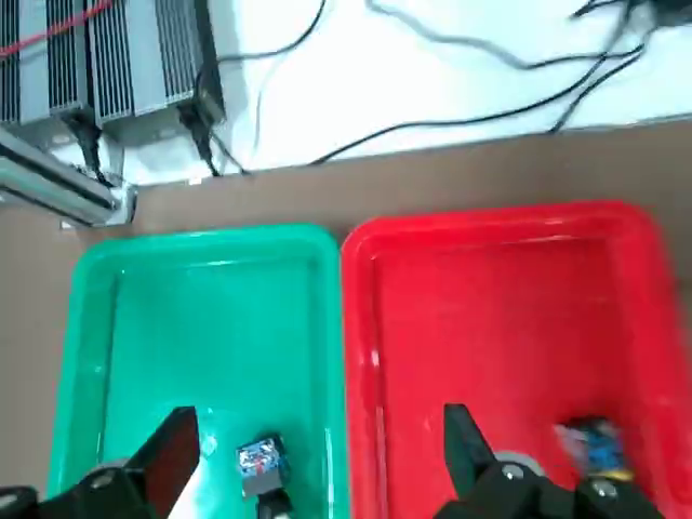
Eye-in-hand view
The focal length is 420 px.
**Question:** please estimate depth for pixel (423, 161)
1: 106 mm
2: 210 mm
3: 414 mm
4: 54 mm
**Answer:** 3

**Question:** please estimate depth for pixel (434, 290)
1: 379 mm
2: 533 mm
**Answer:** 1

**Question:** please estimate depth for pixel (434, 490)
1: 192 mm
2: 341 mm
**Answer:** 2

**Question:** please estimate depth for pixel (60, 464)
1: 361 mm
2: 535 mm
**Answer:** 1

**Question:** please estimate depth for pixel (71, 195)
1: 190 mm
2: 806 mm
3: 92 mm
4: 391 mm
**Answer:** 4

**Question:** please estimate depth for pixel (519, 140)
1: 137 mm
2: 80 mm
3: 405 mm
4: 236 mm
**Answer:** 3

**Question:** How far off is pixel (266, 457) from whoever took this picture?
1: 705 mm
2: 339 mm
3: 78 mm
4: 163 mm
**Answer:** 2

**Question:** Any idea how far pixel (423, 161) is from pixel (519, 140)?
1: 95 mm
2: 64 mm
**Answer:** 1

